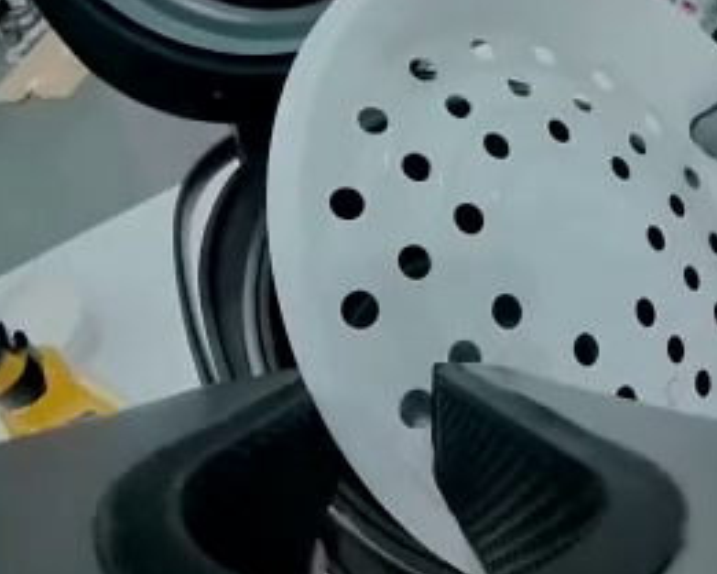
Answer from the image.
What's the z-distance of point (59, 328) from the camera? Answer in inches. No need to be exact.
12in
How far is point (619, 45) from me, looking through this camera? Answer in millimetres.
135mm
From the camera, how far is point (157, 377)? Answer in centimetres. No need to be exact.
33cm
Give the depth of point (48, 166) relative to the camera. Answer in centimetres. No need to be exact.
146cm
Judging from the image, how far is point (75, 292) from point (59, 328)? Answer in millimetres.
35mm
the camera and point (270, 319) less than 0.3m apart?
Yes
